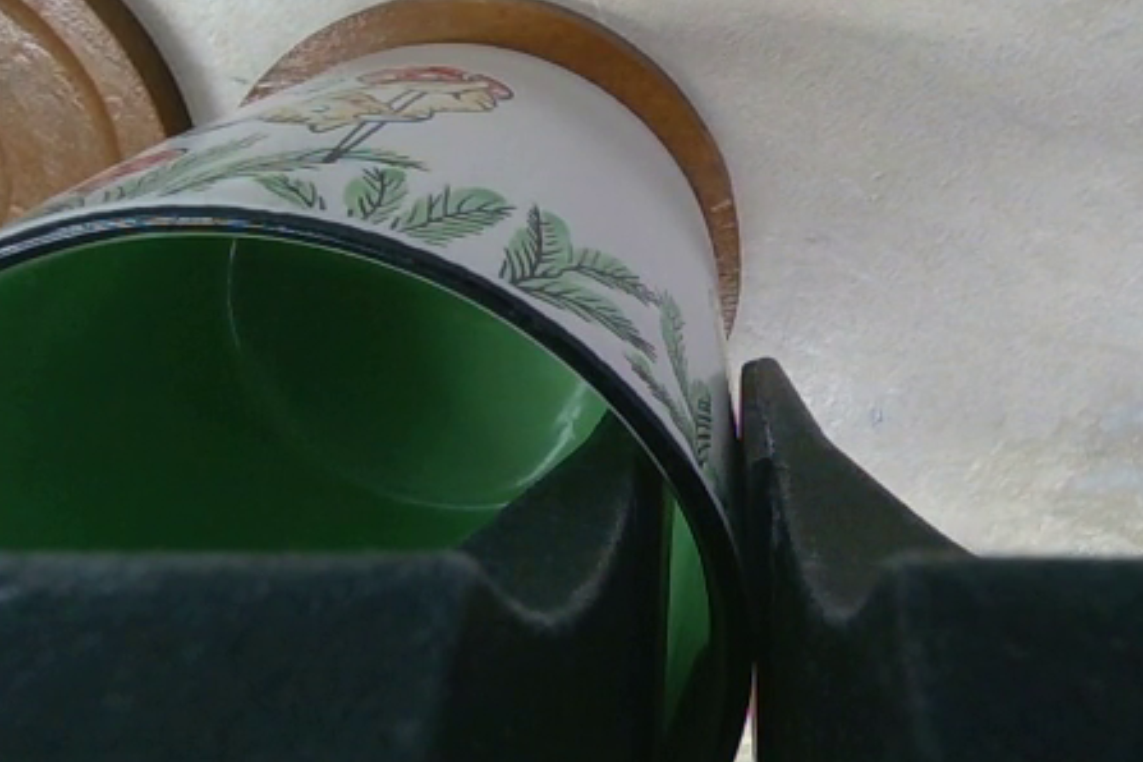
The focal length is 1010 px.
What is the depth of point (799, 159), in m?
0.211
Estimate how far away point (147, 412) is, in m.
0.146
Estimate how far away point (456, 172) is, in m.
0.112
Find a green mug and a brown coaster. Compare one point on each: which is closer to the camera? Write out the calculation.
Green mug: pixel (331, 320), depth ≈ 17.2 cm
Brown coaster: pixel (456, 16), depth ≈ 19.4 cm
Comparison: 17.2 < 19.4
Answer: green mug
